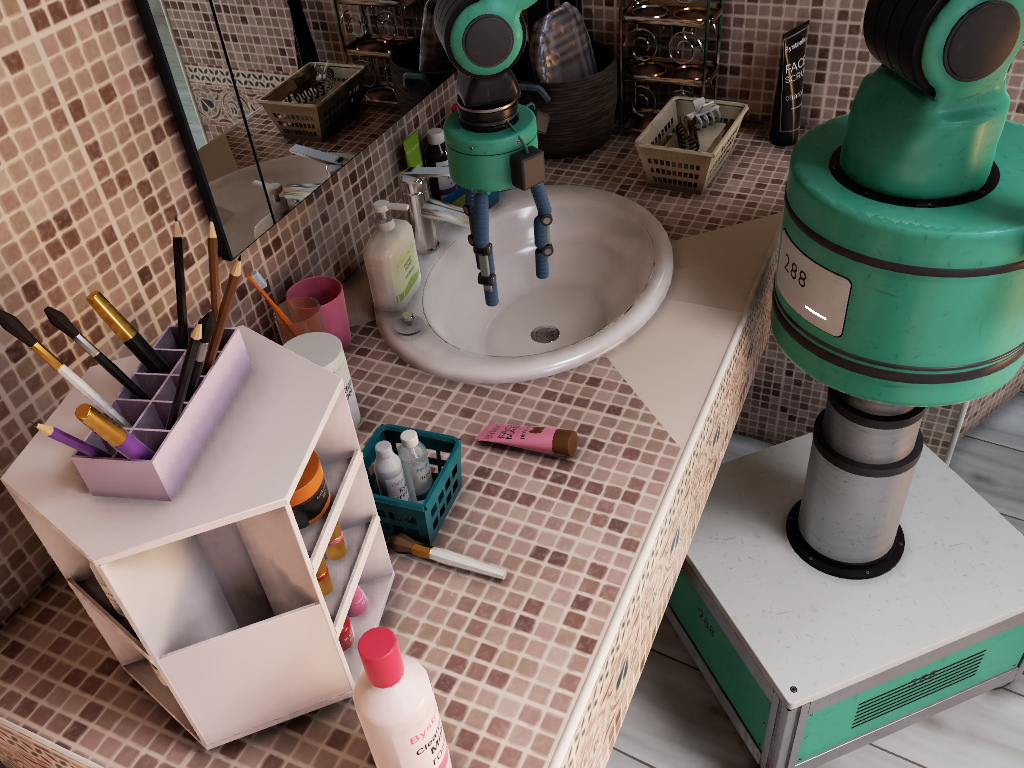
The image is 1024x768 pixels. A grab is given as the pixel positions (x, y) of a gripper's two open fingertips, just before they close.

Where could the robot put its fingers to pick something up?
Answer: [[497, 459], [540, 424]]

